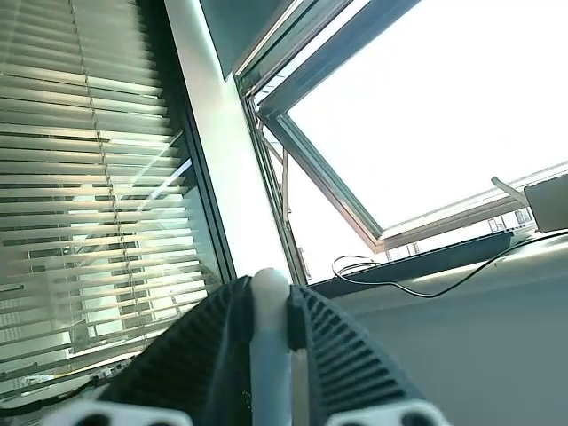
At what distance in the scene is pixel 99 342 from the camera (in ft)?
2.07

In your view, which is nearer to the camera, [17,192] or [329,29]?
[17,192]

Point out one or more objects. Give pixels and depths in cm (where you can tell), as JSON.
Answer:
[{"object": "window", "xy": [426, 116]}, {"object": "white pen", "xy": [268, 347], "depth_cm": 11.9}]

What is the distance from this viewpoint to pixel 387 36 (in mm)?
750

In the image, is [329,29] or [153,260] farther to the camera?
[329,29]

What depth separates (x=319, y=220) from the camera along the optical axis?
3.157 feet

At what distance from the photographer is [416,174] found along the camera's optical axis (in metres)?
0.88

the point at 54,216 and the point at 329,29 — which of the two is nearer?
the point at 54,216

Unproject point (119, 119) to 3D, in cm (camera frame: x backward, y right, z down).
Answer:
(-75.9, -33.0, -17.7)

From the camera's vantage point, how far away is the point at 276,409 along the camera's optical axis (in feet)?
0.39

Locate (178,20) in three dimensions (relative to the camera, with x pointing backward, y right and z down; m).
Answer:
(-0.891, -0.256, -0.427)

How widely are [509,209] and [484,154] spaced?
12.0cm

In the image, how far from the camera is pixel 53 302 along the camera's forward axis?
1.993 ft

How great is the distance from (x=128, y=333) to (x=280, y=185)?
0.44 metres

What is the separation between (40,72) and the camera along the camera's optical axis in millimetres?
692

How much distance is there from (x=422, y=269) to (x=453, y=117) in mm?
435

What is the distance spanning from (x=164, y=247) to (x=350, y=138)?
1.536 feet

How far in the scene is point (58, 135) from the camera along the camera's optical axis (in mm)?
683
